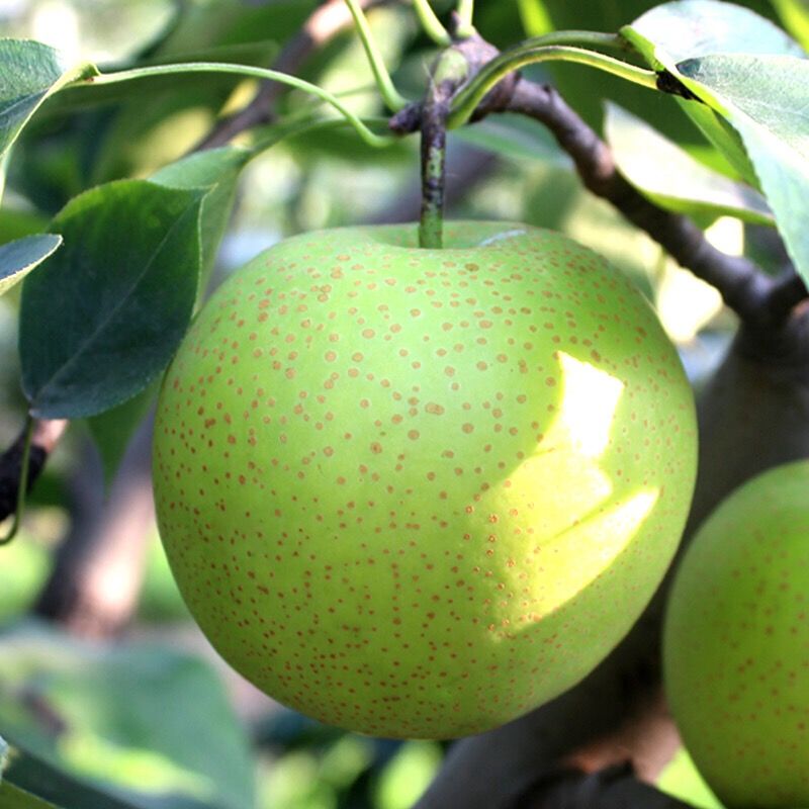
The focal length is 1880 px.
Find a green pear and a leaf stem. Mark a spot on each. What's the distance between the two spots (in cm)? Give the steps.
Green pear: at (421, 473), depth ~ 26.4 cm
Leaf stem: at (247, 71), depth ~ 29.2 cm
Gap across the image ~ 6.7 cm
Depth gap = 29.2 - 26.4 = 2.8 cm
Distance = sqrt(gap across the image**2 + depth gap**2) = sqrt(6.7**2 + 2.8**2) = 7.3 cm
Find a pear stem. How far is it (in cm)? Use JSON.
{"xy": [437, 143], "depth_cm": 29.4}
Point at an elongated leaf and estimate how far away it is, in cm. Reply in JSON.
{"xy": [211, 232], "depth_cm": 32.7}
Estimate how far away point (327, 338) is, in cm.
27.1
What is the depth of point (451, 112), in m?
0.298
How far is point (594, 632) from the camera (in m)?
0.289
